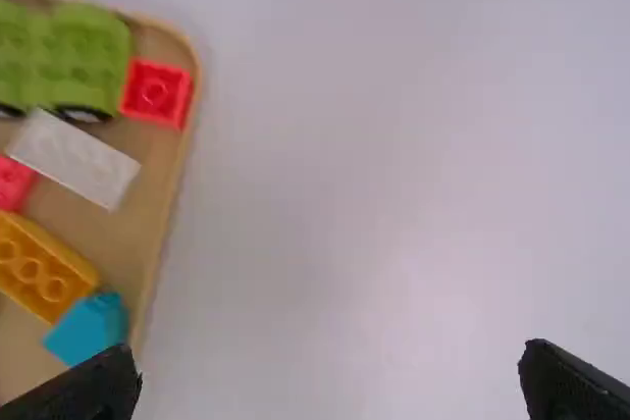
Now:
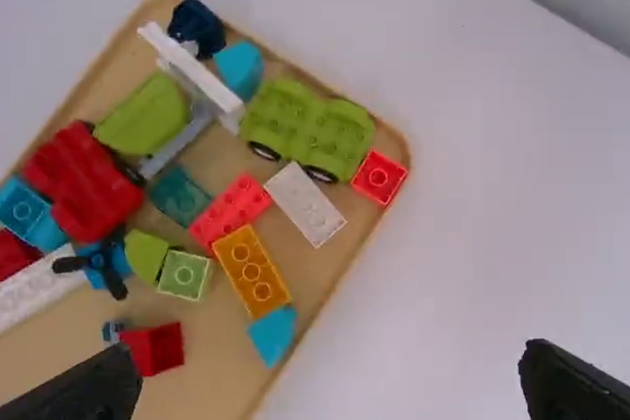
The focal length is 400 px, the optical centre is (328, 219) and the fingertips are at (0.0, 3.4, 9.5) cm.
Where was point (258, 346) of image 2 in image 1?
[63, 356]
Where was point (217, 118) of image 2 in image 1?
out of view
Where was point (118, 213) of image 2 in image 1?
out of view
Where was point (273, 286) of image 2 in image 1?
[66, 277]
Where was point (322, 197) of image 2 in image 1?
[96, 143]
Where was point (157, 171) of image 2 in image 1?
out of view
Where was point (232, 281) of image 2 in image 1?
[5, 290]
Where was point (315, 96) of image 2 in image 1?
[30, 11]
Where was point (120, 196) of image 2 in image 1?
out of view
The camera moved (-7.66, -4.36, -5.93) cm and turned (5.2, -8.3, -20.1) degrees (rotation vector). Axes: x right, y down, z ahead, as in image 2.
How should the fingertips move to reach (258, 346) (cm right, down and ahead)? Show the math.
In image 1: (63, 356)
Lens distortion: small
Without the rotation = (63, 356) rotated by (-5.2, 8.3, 20.1) degrees = (100, 298)
Parallax in x = 100 − 258 = -158 px
Pixels from centre = 100 − 328 = -228 px
Depth = (focal length × move right − pixels from centre × move ahead) ÷ parallax = (400 × (-7.66) − (-228) × (-5.93)) ÷ (-158) = (-3064 − 1352.04) ÷ (-158) = -4416.04 ÷ (-158) = 27.9 cm
Right of the camera = (x − centre x) × depth ÷ focal length = (258 − 328) × 27.9 ÷ 400 = -4.9 cm
Down from the camera = (y − centre y) × depth ÷ focal length = (346 − 219) × 27.9 ÷ 400 = 8.9 cm
Offset = (right, down, depth) − fingertips = (-4.9, 8.9, 27.9) − (0.0, 3.4, 9.5) = (-4.9, 5.5, 18.4) cm
Is that point where the fingertips would close? no
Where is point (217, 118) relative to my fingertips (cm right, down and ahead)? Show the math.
In image 1: out of view, so can't triangulate
Estimated depth ≈ 31.7 cm
Right of the camera = (x − centre x) × depth ÷ focal length = (217 − 328) × 31.7 ÷ 400 = -8.8 cm
Down from the camera = (y − centre y) × depth ÷ focal length = (118 − 219) × 31.7 ÷ 400 = -8.0 cm
Offset = (right, down, depth) − fingertips = (-8.8, -8.0, 31.7) − (0.0, 3.4, 9.5) = (-8.8, -11.4, 22.2) cm
Is that point where the fingertips would close? no
